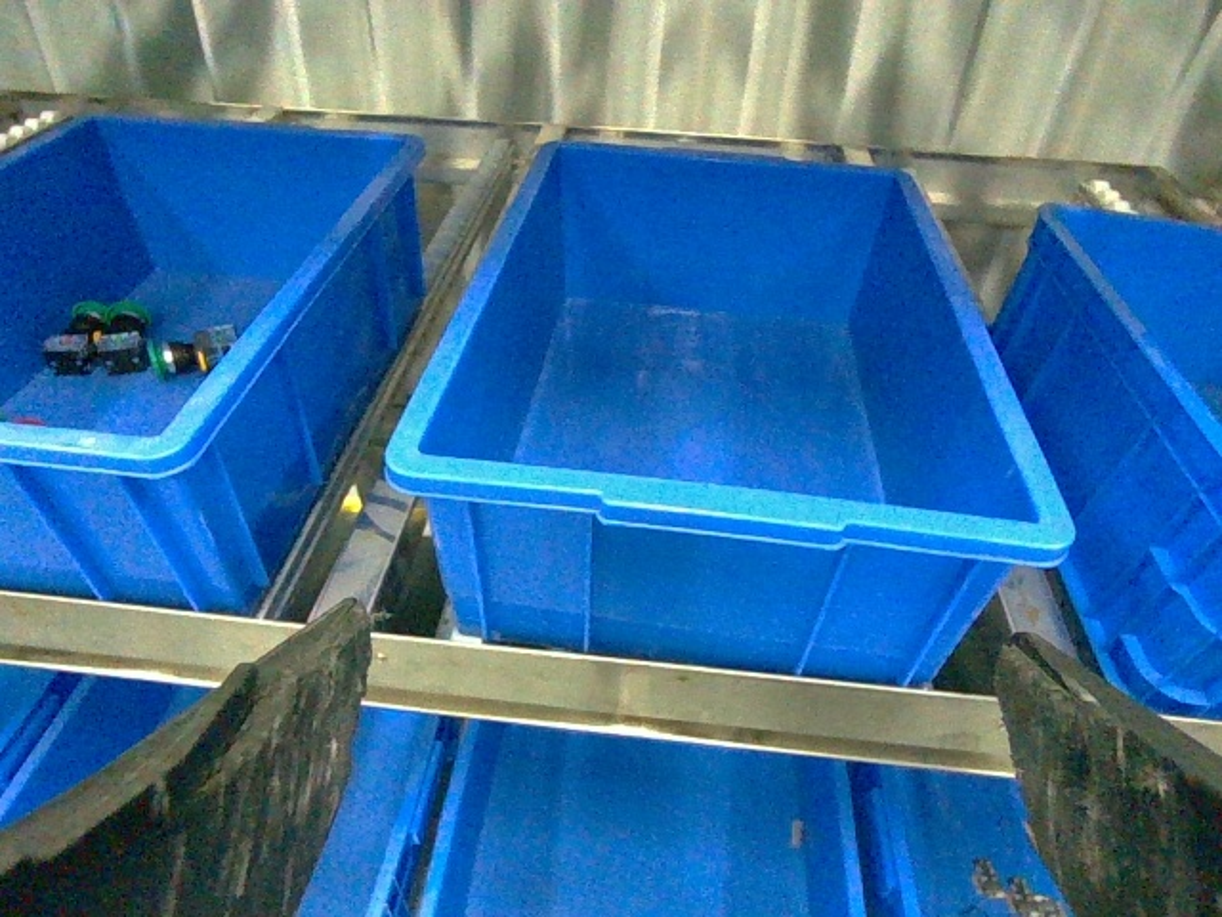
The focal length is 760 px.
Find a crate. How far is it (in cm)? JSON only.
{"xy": [715, 428], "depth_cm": 68.1}
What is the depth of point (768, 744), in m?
0.430
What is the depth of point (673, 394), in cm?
72.1
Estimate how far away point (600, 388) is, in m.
0.727
